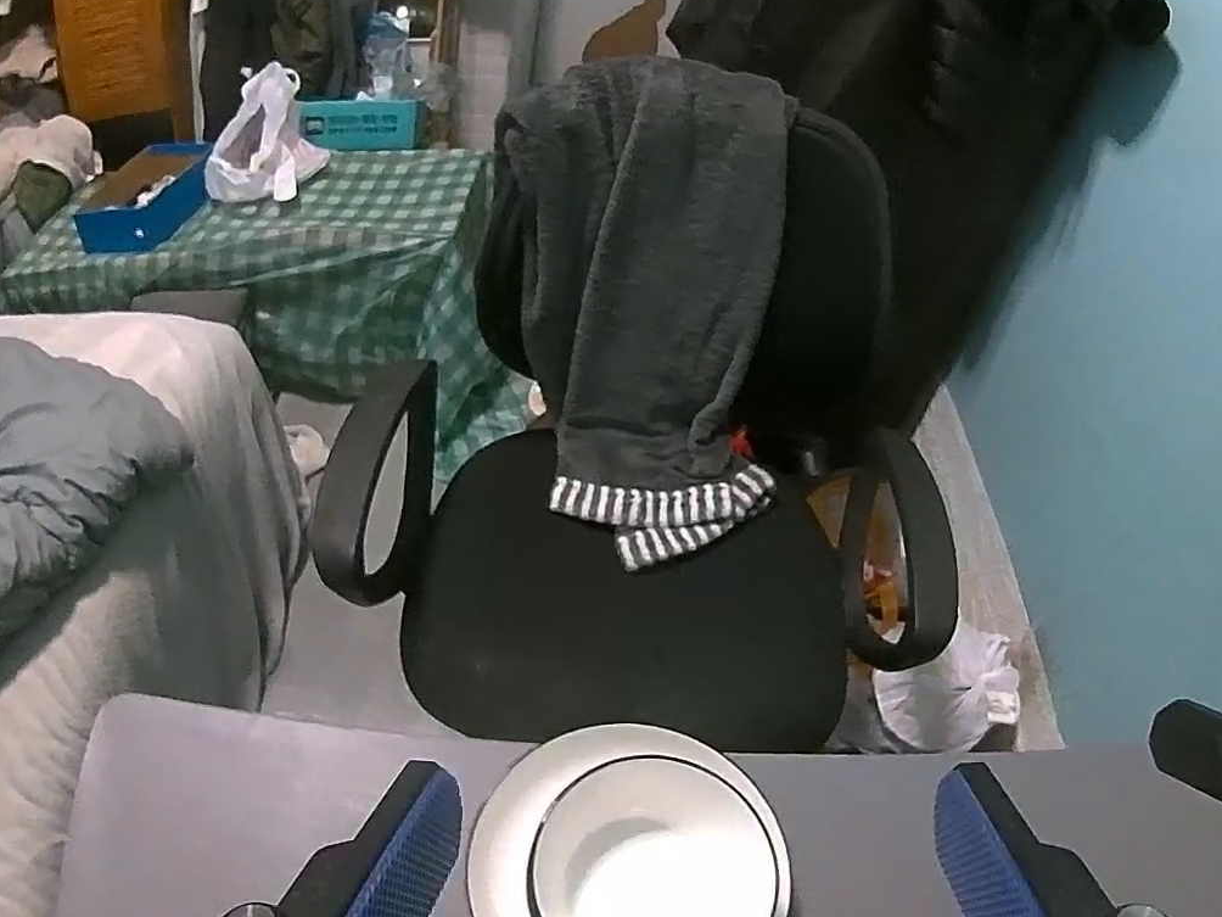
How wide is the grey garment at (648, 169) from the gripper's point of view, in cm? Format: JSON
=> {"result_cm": 25.6}
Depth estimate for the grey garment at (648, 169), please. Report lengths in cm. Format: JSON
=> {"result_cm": 65.1}
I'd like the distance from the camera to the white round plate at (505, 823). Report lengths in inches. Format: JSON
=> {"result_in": 14.4}
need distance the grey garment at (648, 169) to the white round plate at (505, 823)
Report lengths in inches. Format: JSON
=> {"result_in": 23.4}
